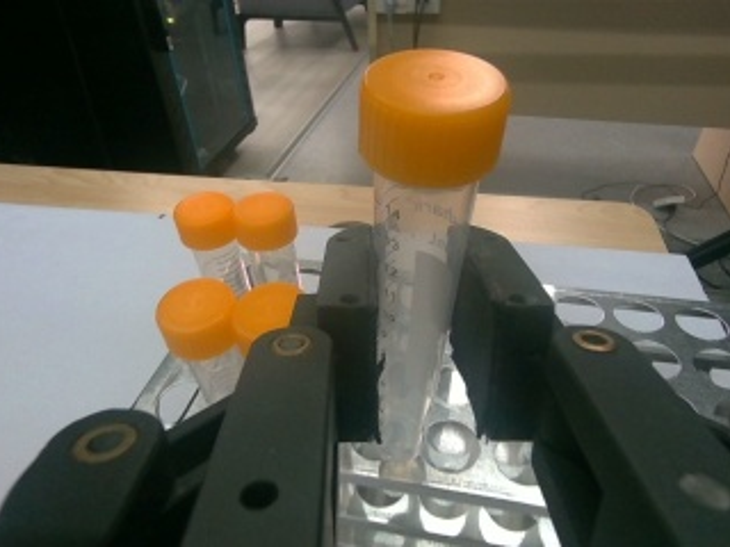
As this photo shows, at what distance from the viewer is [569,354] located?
7.0 centimetres

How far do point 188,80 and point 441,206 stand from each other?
170.3 cm

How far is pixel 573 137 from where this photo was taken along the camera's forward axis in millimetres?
2086

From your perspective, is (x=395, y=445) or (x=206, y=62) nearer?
(x=395, y=445)

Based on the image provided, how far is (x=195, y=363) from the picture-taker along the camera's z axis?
133 millimetres

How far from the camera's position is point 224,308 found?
5.07 inches

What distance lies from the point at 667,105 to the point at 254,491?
5.131ft

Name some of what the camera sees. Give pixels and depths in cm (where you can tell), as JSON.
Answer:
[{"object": "clear rack", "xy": [683, 343]}, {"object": "capped tube", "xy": [425, 240], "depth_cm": 7.0}, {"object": "orange cap", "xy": [434, 112], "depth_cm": 5.3}]

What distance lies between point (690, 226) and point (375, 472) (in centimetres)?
176.4

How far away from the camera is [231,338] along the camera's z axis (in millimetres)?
128

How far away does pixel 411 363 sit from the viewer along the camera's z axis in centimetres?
9.4

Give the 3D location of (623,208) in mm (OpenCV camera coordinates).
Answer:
(226, -57, 426)

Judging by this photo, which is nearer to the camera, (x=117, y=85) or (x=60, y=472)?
(x=60, y=472)

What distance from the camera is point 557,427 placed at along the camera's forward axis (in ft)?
0.236

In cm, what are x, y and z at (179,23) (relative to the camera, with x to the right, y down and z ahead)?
(-55.2, -74.4, 148.1)

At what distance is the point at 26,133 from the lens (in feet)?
4.158

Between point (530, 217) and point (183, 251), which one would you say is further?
point (530, 217)

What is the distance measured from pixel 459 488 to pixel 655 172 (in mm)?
2040
